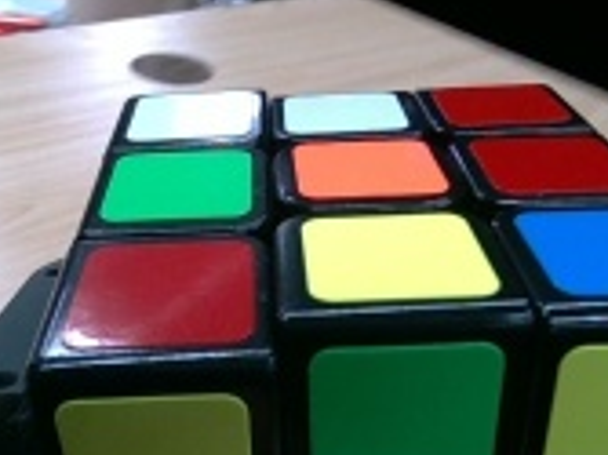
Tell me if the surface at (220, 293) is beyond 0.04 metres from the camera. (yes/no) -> Yes
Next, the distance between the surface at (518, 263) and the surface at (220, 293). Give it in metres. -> Approx. 0.026 metres
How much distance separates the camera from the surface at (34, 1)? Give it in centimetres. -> Approx. 223.7 centimetres
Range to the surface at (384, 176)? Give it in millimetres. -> Approx. 85 millimetres
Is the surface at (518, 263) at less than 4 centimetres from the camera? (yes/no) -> No
